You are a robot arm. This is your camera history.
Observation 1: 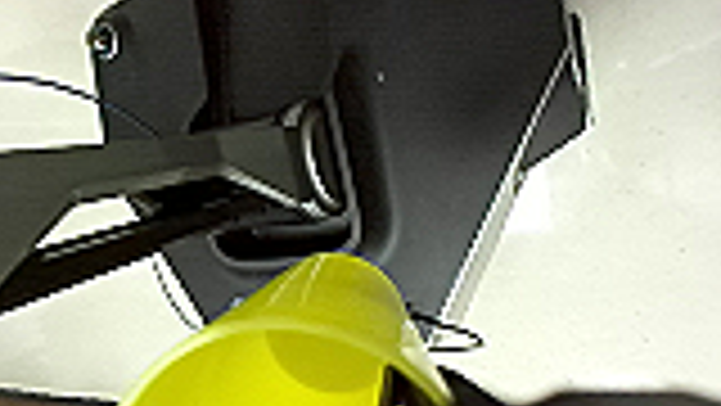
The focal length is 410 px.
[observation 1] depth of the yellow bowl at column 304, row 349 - 0.149 m.
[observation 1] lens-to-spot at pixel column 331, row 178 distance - 0.400 m.
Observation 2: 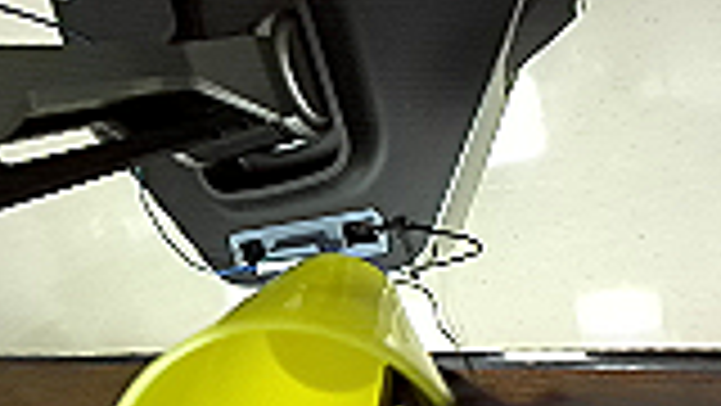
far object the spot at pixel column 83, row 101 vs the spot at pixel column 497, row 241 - The spot at pixel column 497, row 241.
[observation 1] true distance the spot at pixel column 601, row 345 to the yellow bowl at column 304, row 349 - 0.691 m.
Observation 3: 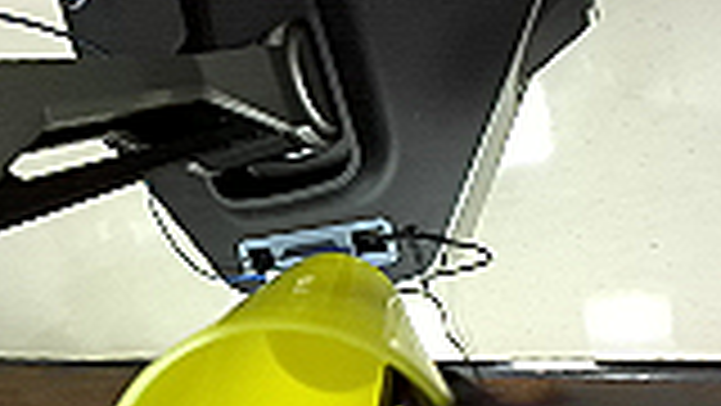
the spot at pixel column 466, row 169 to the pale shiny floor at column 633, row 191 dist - 0.400 m.
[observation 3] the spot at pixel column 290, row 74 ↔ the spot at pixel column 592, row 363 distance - 0.741 m.
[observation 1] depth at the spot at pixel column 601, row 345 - 0.673 m.
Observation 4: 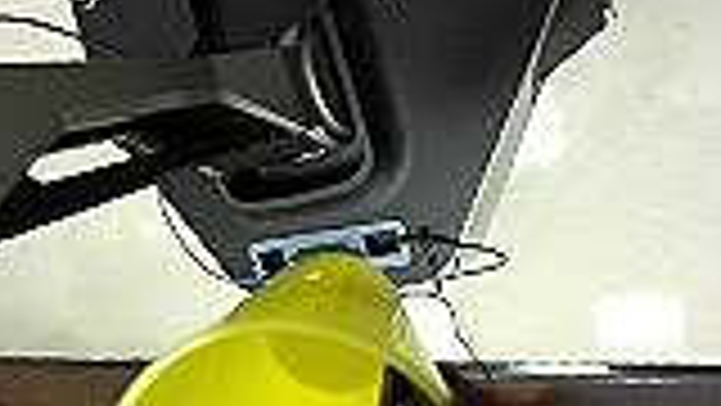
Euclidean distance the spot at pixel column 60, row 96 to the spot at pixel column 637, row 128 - 0.694 m.
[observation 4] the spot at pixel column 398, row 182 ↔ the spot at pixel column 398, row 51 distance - 0.130 m.
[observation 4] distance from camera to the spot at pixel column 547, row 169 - 0.667 m.
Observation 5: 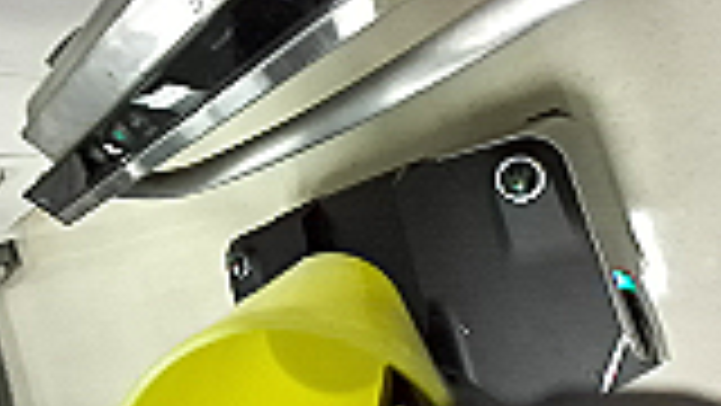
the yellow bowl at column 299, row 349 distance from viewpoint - 0.166 m.
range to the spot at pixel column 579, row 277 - 0.466 m.
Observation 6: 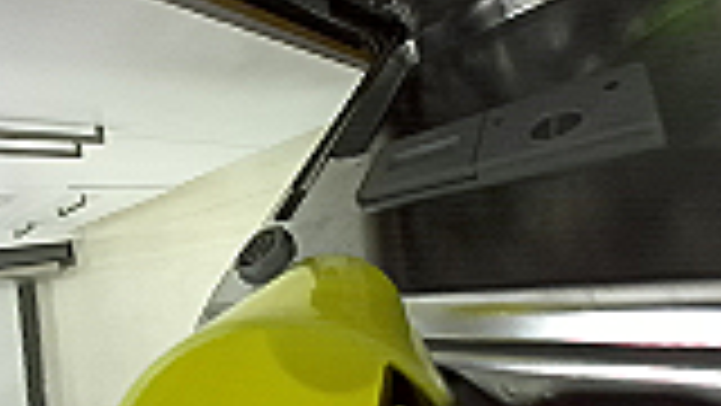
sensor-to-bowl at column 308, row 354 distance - 0.125 m.
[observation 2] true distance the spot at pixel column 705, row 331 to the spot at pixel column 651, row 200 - 0.243 m.
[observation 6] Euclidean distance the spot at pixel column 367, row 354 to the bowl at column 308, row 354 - 0.023 m.
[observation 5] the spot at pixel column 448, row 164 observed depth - 0.547 m.
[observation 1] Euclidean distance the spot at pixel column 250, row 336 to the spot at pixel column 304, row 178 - 0.239 m.
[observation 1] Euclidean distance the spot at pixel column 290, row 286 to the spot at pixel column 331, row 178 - 0.264 m.
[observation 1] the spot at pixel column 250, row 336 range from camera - 0.144 m.
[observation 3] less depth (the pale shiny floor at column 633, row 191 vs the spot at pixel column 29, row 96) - The spot at pixel column 29, row 96.
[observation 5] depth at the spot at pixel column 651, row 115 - 0.642 m.
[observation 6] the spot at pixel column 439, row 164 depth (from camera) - 0.334 m.
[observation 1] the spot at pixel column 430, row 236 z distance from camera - 0.418 m.
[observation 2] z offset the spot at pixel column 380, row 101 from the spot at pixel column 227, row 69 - 0.092 m.
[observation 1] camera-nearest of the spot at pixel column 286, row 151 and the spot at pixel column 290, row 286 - The spot at pixel column 290, row 286.
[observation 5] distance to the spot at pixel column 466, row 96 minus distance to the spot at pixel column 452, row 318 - 0.238 m.
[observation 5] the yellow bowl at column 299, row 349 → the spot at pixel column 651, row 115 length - 0.705 m.
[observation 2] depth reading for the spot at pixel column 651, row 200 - 0.637 m.
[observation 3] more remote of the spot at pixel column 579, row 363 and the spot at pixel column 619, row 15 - The spot at pixel column 579, row 363.
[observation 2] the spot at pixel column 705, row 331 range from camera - 0.672 m.
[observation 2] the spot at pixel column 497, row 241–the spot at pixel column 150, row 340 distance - 1.135 m.
